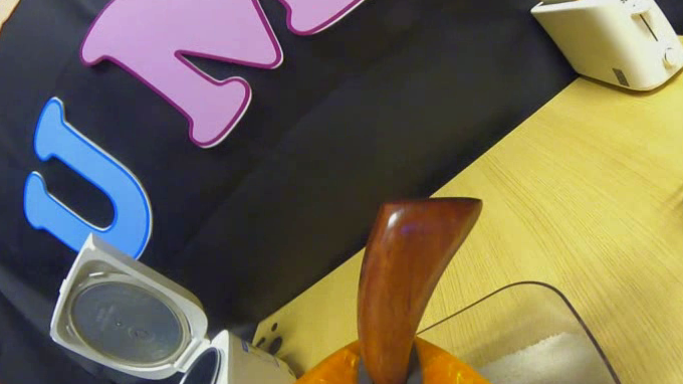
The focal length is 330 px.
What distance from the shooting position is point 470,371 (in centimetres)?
9.4

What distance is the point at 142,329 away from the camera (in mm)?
374

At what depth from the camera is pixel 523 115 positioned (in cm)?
46.9

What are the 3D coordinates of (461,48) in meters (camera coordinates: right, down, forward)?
(0.167, -0.238, 0.400)

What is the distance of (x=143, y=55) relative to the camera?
338 millimetres

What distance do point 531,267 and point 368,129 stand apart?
30.7cm

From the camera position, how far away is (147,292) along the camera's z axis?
0.37 m

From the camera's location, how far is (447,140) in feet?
1.60

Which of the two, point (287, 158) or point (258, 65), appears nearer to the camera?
point (258, 65)

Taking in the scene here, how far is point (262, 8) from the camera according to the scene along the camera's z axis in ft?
1.10

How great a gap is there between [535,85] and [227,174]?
522 mm

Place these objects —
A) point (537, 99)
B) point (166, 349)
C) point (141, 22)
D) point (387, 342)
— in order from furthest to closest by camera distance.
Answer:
point (537, 99) > point (166, 349) > point (141, 22) > point (387, 342)

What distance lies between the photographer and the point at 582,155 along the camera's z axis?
0.32 m

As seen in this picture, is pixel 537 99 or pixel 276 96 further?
pixel 537 99

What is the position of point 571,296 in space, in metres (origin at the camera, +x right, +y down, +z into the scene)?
(0.206, 0.107, 0.222)

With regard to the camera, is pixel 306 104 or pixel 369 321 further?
pixel 306 104

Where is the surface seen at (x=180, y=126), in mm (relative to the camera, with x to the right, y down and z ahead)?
(-230, -106, 407)

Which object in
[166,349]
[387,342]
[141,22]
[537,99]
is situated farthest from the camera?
[537,99]

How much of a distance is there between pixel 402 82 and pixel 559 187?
0.871 ft

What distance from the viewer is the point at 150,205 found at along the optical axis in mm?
466

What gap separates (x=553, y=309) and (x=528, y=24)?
46.2 cm

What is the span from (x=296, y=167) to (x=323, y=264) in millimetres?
243

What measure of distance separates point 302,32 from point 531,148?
374 mm
